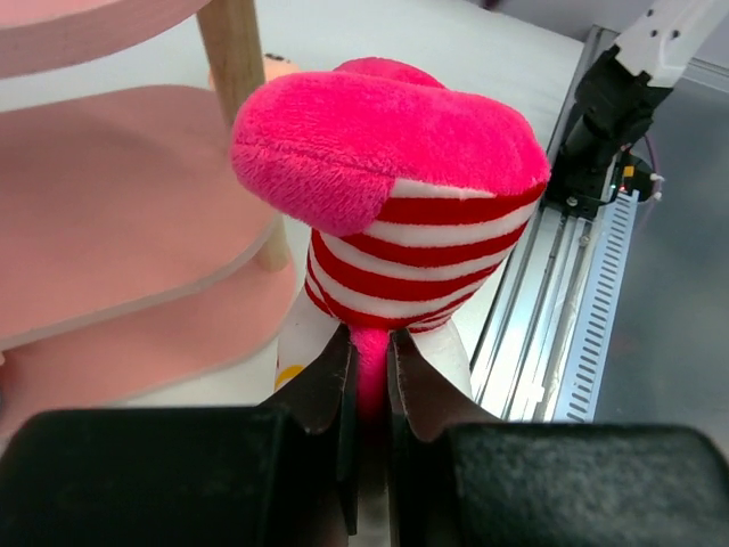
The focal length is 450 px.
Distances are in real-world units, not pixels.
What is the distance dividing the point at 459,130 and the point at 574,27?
825 millimetres

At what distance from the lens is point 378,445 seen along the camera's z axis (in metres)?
0.11

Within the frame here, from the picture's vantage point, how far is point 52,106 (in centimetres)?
32.1

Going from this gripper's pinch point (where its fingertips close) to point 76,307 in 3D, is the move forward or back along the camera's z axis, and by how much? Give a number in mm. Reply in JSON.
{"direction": "forward", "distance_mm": 105}

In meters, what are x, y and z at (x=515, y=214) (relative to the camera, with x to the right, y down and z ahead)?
(0.035, -0.014, 0.108)

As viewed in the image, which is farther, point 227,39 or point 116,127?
point 116,127

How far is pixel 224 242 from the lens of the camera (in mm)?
283

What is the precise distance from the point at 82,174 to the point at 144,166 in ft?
0.13

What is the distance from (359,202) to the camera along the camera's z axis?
0.317 feet

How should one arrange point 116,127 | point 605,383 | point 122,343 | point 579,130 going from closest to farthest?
1. point 116,127
2. point 122,343
3. point 605,383
4. point 579,130

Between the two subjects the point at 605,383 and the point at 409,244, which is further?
the point at 605,383

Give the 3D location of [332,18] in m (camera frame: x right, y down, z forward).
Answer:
(-0.061, -0.404, 0.700)

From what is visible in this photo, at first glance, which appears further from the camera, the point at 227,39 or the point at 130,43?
the point at 227,39

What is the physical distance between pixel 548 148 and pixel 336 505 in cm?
63.1

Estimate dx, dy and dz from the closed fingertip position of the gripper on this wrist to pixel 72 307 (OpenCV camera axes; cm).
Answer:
(-17.3, 0.0, 10.5)

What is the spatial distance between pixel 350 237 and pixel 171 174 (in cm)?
24.2

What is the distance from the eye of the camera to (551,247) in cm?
53.9

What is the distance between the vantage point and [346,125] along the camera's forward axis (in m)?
0.09

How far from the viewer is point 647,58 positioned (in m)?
0.45

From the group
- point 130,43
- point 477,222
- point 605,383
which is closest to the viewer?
point 477,222

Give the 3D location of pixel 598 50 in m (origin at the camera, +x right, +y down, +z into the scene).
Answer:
(0.369, -0.361, 0.712)

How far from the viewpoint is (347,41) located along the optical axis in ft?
2.22

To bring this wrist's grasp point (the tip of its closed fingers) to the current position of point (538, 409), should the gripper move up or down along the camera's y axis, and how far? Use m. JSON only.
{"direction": "down", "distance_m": 0.117}

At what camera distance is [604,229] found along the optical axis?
0.55 metres

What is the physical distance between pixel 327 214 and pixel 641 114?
51.1 cm

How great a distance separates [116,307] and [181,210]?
7.3 cm

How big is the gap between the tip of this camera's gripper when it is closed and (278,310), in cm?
31.8
